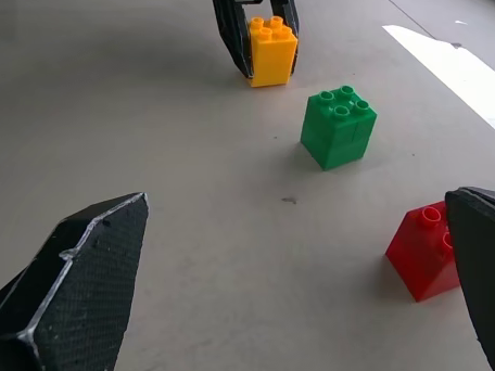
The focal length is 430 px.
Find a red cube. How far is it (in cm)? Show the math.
Location: (424, 250)
Edge pixels: (409, 210), (436, 295)
Size in pixels = sqrt((436 - 409)^2 + (295 - 210)^2) = 89 px
Real size: about 4.2 cm
Distance = focal length * real size / size in pixels = 430 * 4.2 / 89 = 20.3 cm
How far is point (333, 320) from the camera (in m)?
0.20
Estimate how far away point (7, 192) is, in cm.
23.1
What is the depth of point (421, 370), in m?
0.18
